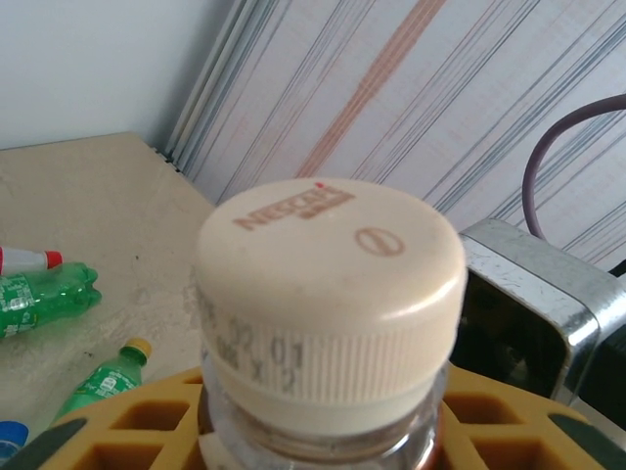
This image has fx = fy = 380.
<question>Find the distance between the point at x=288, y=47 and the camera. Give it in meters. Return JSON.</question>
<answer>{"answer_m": 0.662}</answer>
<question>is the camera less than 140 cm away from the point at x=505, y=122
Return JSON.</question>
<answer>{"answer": true}</answer>
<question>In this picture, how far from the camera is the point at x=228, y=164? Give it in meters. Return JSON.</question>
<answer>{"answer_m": 0.786}</answer>
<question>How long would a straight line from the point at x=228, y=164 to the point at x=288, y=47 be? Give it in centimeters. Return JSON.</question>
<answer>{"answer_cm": 25.5}</answer>
